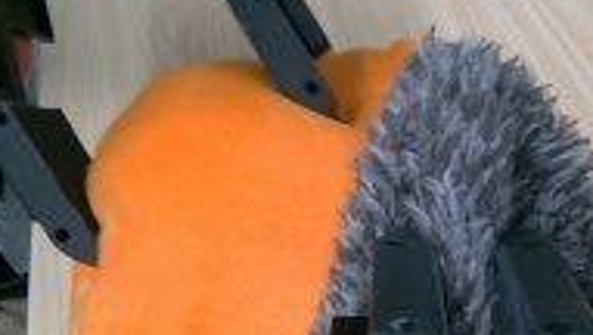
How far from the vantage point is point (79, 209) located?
153 mm

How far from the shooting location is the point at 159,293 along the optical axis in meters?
0.135

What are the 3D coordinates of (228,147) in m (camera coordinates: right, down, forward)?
(-0.014, -0.004, 0.148)

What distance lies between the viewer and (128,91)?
1.035ft

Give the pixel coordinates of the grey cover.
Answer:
(510, 169)

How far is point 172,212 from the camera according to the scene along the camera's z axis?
0.480 feet

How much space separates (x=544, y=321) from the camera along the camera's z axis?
0.211 feet

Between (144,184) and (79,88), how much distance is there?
191 millimetres

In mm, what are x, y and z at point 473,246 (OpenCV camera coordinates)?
(21, 9, 78)

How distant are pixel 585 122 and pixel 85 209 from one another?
168mm

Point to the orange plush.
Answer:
[200, 277]

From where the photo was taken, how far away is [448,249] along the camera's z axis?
0.079 m

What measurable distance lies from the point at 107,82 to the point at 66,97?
0.020 meters

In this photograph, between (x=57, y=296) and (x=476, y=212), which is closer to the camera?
(x=476, y=212)

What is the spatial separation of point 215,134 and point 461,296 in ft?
0.282

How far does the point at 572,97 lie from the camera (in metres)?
0.238

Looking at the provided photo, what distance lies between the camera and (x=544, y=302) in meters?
0.068

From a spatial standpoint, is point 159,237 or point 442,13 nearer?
point 159,237
